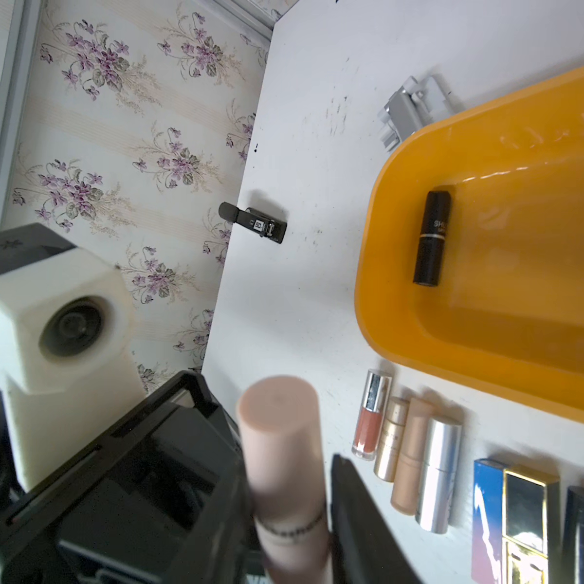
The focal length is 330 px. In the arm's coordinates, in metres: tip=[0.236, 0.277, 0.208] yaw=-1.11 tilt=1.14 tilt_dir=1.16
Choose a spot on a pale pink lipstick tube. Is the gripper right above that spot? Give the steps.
Pale pink lipstick tube: pixel (304, 540)
Where the gripper would land: (548, 438)
Error right in the image ≈ 0.013 m (measured parallel to the ground, though from here the point appears left of the landing spot)
Error up in the image ≈ -0.011 m
Image right, in the arm's axes = (cos(yaw), sin(yaw)) = (cos(-1.11), sin(-1.11)) = (0.445, -0.896)
Image up, in the arm's axes = (-sin(yaw), cos(yaw)) = (0.896, 0.445)
Move = error right × image right + error up × image up = 0.013 × (0.445, -0.896) + (-0.011) × (0.896, 0.445) = (-0.004, -0.017) m
New position = tip + move = (0.236, 0.277) + (-0.004, -0.017) = (0.232, 0.260) m
Distance to move = √((-0.004)² + (-0.017)²) = 0.017 m
Lined up (within 0.02 m)? 0.017 < 0.02, so yes
